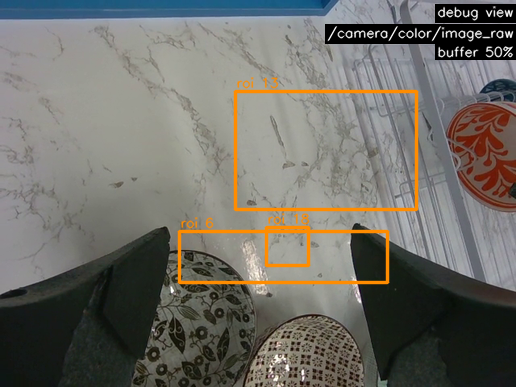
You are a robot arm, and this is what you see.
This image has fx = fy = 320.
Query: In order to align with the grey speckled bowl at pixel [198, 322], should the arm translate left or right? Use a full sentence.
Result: From the hand's current position, the grey speckled bowl at pixel [198, 322] is to the left.
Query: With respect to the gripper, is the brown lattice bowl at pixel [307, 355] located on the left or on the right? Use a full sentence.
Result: From the hand's current position, the brown lattice bowl at pixel [307, 355] is to the right.
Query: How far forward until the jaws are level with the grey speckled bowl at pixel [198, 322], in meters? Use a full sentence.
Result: The forward distance from the fingertips along the tool axis to the grey speckled bowl at pixel [198, 322] is 0.008 meters.
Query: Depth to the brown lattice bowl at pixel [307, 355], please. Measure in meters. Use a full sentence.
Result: The brown lattice bowl at pixel [307, 355] has a depth from the camera of 0.252 meters.
